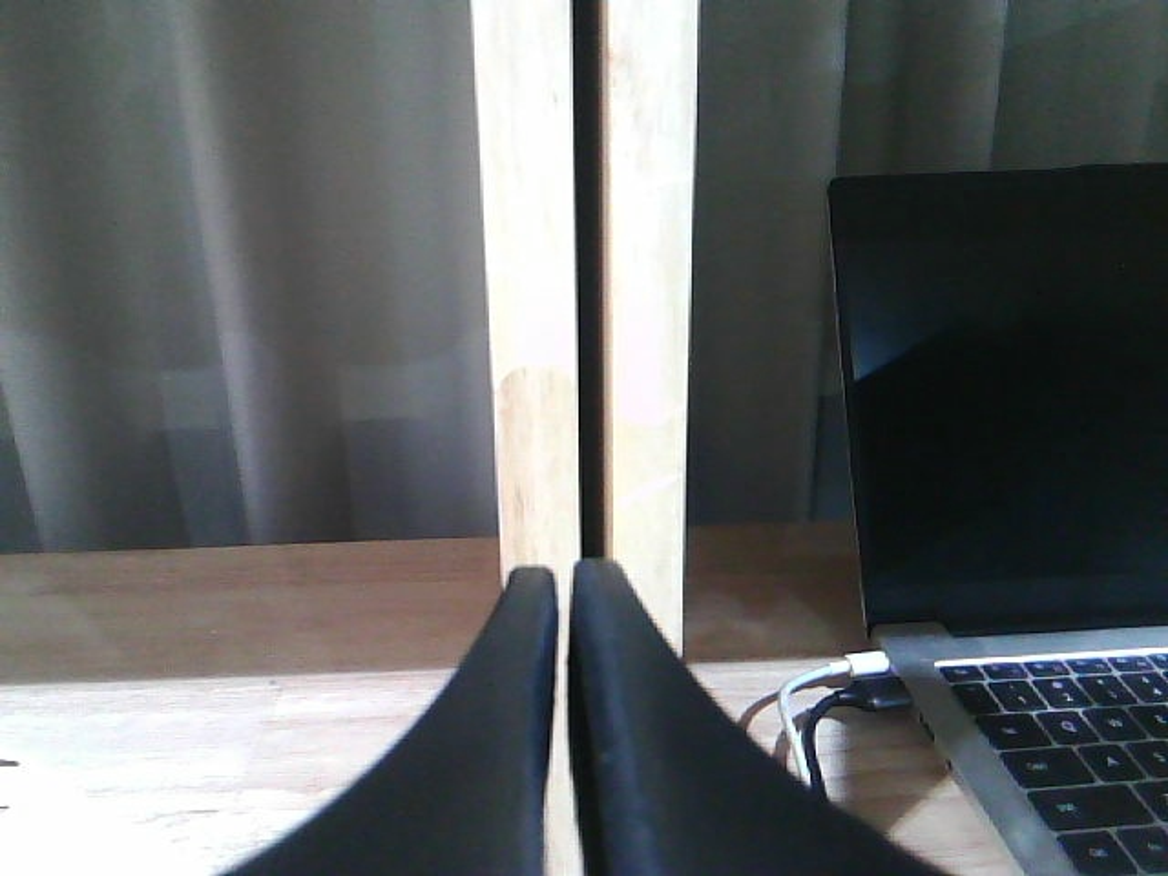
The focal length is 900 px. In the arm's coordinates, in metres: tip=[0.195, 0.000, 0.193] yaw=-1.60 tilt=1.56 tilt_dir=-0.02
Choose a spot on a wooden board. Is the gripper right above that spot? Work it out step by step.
Wooden board: pixel (221, 730)
Spot straight below the gripper: below the picture
Gap right in the picture: about -0.148 m
Gap up in the picture: about 0.203 m
Picture right, in the arm's axes = (cos(yaw), sin(yaw)) = (cos(-1.60), sin(-1.60)) = (-0.029, -1.000)
Picture up, in the arm's axes = (-sin(yaw), cos(yaw)) = (1.000, -0.029)
Move = gap right * picture right + gap up * picture up = -0.148 * (-0.029, -1.000) + 0.203 * (1.000, -0.029) = (0.207, 0.142) m
Goal = tip + move = (0.195, 0.000) + (0.207, 0.142) = (0.402, 0.142) m
Length of the move = sqrt(0.207^2 + 0.142^2) = 0.251 m
Lined up (within 0.02 m)? 0.251 >= 0.02, so no
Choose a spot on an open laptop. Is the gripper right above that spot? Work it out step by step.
Open laptop: pixel (1002, 440)
Spot straight below the gripper: below the picture
Gap right in the picture: about 0.206 m
Gap up in the picture: about 0.286 m
Picture right, in the arm's axes = (cos(yaw), sin(yaw)) = (cos(-1.60), sin(-1.60)) = (-0.029, -1.000)
Picture up, in the arm's axes = (-sin(yaw), cos(yaw)) = (1.000, -0.029)
Move = gap right * picture right + gap up * picture up = 0.206 * (-0.029, -1.000) + 0.286 * (1.000, -0.029) = (0.280, -0.214) m
Goal = tip + move = (0.195, 0.000) + (0.280, -0.214) = (0.475, -0.214) m
Length of the move = sqrt(0.280^2 + (-0.214)^2) = 0.352 m
Lined up (within 0.02 m)? 0.352 >= 0.02, so no
